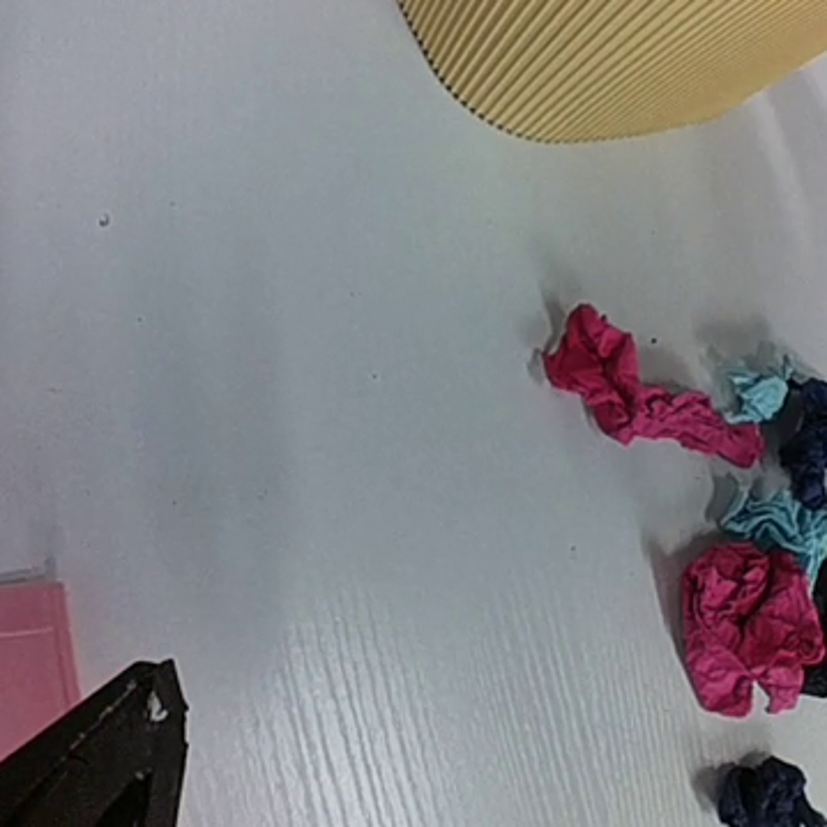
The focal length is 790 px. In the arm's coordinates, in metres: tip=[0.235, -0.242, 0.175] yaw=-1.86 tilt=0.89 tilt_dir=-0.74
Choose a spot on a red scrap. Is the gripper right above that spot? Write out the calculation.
Red scrap: at (595, 362)
Where the gripper would land: (271, 627)
Error right in the picture ~ 0.114 m
Error up in the picture ~ 0.102 m
Picture right, in the arm's axes = (cos(yaw), sin(yaw)) = (cos(-1.86), sin(-1.86)) = (-0.285, -0.958)
Picture up, in the arm's axes = (-sin(yaw), cos(yaw)) = (0.958, -0.285)
Move = error right * picture right + error up * picture up = 0.114 * (-0.285, -0.958) + 0.102 * (0.958, -0.285) = (0.065, -0.138) m
Target = tip + move = (0.235, -0.242) + (0.065, -0.138) = (0.300, -0.380) m
Length of the move = sqrt(0.065**2 + (-0.138)**2) = 0.153 m
Lined up (within 0.02 m)? 0.153 >= 0.02, so no
